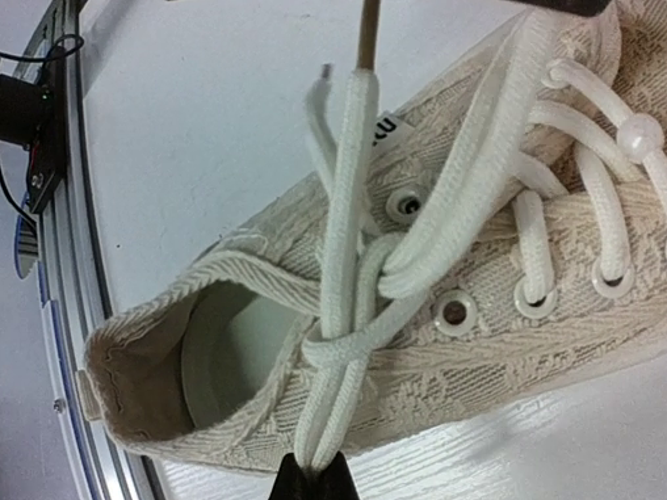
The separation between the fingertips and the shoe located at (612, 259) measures 7 cm.
